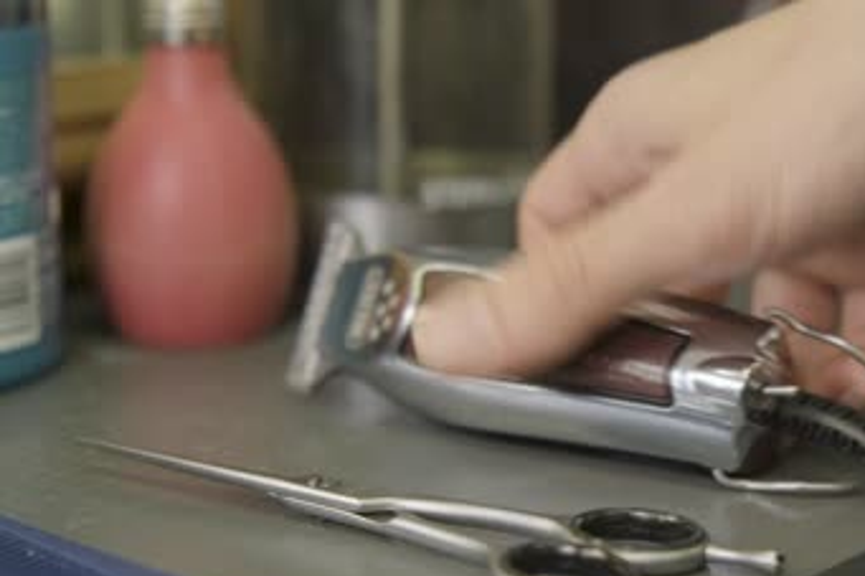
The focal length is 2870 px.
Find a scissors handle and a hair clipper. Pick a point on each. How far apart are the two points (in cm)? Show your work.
Scissors handle: pixel (602, 529), depth ~ 62.5 cm
Hair clipper: pixel (579, 402), depth ~ 68.3 cm
Offset in the image plane ~ 2.7 cm
Depth offset = 68.3 - 62.5 = 5.8 cm
Straight-line distance = sqrt(offset in the image plane**2 + depth offset**2) = sqrt(2.7**2 + 5.8**2) = 6.4 cm
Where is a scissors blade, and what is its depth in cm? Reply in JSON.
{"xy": [229, 475], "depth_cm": 65.0}
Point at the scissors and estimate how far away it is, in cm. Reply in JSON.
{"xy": [521, 572], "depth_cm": 59.3}
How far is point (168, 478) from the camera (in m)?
0.670
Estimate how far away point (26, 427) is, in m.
0.716
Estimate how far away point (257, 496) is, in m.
0.657
